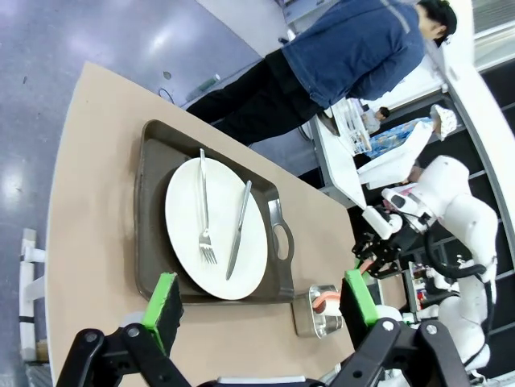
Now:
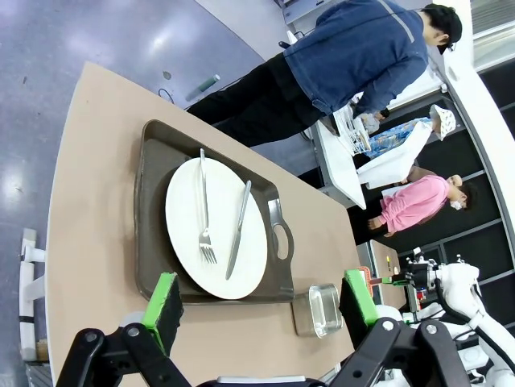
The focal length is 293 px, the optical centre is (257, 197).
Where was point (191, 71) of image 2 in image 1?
[191, 71]
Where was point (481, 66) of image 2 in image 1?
[482, 66]
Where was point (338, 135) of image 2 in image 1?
[338, 135]
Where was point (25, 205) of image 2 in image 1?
[25, 206]
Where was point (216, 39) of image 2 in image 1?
[216, 39]
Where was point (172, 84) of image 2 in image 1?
[172, 84]
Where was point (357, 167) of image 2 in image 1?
[358, 167]
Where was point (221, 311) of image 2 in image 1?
[221, 311]
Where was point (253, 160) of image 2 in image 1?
[253, 160]
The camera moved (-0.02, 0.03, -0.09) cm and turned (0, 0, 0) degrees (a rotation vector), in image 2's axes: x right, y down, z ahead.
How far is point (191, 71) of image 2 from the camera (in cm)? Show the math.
In image 1: (191, 71)
Lens distortion: too large to triangulate
Depth by eye ≈ 232.2 cm
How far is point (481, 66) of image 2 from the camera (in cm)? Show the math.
In image 1: (482, 66)
Lens distortion: too large to triangulate
Depth by eye ≈ 331.1 cm
